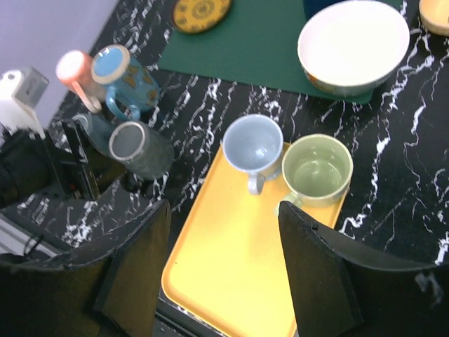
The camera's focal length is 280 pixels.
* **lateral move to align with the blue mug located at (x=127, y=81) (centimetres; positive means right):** -18
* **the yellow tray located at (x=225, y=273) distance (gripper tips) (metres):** 0.32
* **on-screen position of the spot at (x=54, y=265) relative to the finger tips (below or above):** below
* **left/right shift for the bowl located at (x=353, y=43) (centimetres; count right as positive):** 20
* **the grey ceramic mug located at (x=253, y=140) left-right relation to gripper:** right
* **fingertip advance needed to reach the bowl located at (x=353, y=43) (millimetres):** 351
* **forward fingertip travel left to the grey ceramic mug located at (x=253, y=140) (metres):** 0.23
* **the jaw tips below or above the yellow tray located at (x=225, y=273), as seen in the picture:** above
